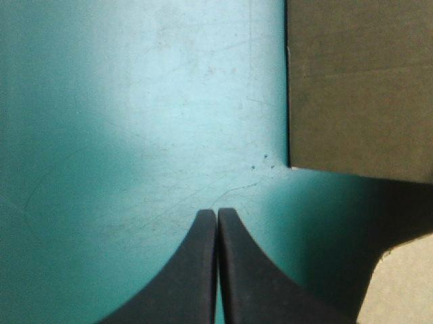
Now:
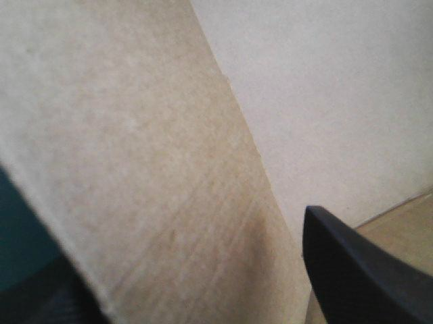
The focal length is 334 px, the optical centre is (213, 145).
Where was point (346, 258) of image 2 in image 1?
on the gripper
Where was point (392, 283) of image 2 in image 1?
on the gripper
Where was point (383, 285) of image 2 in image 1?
on the gripper
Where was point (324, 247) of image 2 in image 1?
on the gripper
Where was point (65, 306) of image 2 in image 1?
on the gripper
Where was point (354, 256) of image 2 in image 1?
on the gripper
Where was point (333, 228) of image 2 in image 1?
on the gripper
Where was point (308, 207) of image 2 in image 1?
on the gripper
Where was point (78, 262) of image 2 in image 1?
on the gripper
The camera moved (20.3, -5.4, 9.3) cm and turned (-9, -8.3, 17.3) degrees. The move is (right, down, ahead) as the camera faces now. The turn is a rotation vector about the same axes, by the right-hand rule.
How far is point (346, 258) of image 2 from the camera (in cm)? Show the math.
Match in image 1: it moves with the camera, so can't triangulate
Depth by eye ≈ 8.6 cm
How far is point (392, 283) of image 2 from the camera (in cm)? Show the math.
Match in image 1: it moves with the camera, so can't triangulate
Depth by eye ≈ 7.1 cm
